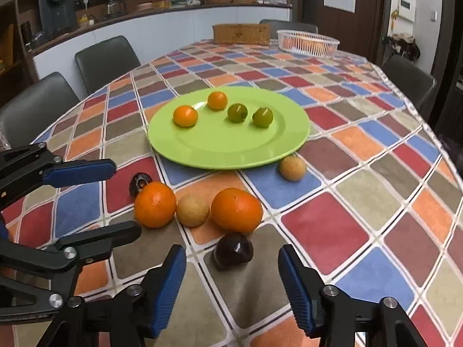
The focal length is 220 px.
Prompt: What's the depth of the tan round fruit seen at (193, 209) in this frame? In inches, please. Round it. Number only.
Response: 7

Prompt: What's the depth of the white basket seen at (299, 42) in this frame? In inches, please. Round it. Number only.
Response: 26

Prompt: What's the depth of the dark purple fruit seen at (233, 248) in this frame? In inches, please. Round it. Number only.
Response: 6

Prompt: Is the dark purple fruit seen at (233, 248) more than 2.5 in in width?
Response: no

